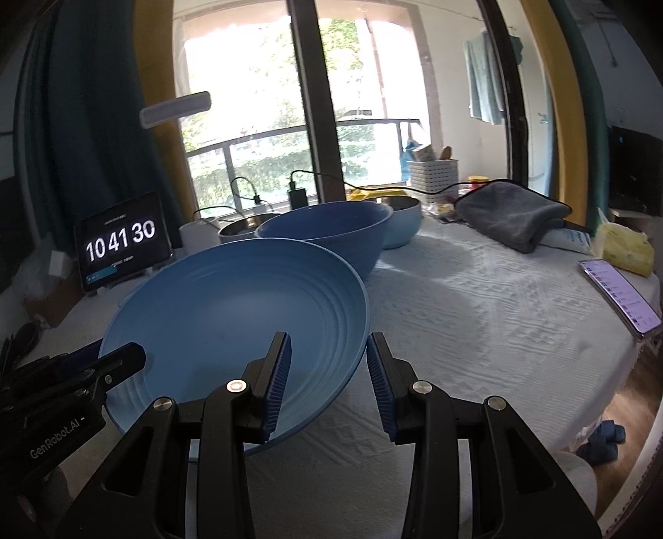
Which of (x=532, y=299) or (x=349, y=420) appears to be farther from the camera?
(x=532, y=299)

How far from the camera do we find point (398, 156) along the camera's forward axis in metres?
2.184

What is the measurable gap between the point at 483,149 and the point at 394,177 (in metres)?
1.039

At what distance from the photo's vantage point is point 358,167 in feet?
7.030

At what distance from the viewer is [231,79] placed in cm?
150.3

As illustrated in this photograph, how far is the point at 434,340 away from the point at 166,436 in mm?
210

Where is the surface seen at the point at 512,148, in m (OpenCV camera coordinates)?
(0.765, -0.506, 0.760)

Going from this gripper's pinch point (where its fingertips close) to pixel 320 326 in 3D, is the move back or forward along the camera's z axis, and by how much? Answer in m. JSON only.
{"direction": "forward", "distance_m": 0.031}

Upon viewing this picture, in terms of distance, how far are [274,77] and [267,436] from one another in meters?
2.260

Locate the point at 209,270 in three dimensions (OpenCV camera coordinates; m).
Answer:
(-0.106, -0.001, 0.211)

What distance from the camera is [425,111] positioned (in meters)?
1.848

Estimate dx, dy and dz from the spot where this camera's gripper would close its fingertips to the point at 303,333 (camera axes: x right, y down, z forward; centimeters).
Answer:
(-1.7, 0.4, 3.2)

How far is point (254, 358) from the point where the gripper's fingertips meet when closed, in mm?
59

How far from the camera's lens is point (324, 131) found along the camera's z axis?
1.973 feet

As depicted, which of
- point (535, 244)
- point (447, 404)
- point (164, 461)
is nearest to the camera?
point (164, 461)

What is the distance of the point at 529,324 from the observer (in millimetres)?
186

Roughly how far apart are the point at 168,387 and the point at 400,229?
339 mm

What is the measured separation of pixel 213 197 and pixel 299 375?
212.0cm

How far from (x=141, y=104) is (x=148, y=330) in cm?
51.1

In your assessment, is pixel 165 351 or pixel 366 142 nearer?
pixel 165 351

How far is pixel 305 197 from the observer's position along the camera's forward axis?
0.515 meters

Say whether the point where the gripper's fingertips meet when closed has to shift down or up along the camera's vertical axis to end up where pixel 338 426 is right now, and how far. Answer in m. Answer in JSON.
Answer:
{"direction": "down", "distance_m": 0.069}

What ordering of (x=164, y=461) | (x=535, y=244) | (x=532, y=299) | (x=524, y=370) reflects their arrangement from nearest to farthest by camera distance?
(x=164, y=461) < (x=524, y=370) < (x=532, y=299) < (x=535, y=244)

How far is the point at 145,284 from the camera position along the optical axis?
0.183 meters

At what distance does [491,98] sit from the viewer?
3.746 ft

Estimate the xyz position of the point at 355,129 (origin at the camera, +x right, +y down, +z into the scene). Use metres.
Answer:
(0.243, -1.241, 1.985)

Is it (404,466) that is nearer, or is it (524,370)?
(404,466)
